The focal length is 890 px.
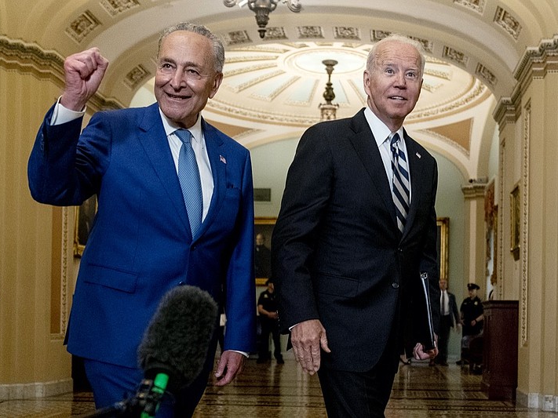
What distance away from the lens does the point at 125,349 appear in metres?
2.54

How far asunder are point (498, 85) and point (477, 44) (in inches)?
47.3

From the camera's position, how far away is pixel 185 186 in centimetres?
274

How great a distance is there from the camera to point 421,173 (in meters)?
3.53

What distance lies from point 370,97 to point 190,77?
0.96 meters

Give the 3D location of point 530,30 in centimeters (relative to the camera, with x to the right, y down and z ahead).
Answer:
(299, -212, 1064)

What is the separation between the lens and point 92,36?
39.2 ft

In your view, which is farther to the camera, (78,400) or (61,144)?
(78,400)

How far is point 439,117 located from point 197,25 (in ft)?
61.5

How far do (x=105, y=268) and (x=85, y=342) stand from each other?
22 centimetres

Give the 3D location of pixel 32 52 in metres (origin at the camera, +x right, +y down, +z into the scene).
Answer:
(-2.92, -1.86, 10.50)

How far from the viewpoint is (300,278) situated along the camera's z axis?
3.14m

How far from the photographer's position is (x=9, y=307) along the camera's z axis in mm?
10333

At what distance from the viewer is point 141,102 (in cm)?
1775

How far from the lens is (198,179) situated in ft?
9.14

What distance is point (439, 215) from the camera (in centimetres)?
2162

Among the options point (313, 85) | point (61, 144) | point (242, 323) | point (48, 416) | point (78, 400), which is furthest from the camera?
point (313, 85)

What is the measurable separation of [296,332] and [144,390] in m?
2.01

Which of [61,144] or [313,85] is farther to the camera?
[313,85]

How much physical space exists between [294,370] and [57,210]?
6.74m

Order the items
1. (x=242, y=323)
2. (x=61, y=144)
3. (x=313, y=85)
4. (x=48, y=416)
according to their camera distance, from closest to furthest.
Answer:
(x=61, y=144)
(x=242, y=323)
(x=48, y=416)
(x=313, y=85)

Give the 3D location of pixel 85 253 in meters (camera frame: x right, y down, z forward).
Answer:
(-0.59, 0.14, 2.69)

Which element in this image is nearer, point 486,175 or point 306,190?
point 306,190
